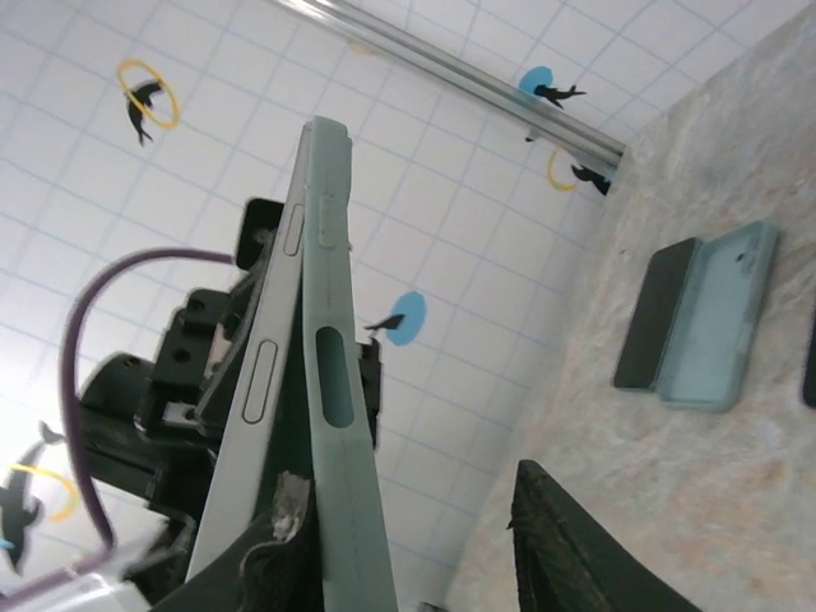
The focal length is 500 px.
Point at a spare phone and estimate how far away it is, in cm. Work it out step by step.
Pixel: (653, 313)
Edges: (631, 388), (677, 242)
Span in the image = sqrt((677 - 631)^2 + (388 - 242)^2) = 153 px
Real span ≈ 14.7 cm
Depth = focal length * real span / span in the image = 500 * 14.7 / 153 = 48.0 cm
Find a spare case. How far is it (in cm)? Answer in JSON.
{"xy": [724, 320], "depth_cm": 37.1}
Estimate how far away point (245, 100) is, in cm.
72.8
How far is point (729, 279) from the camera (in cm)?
38.7
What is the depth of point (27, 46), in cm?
68.5
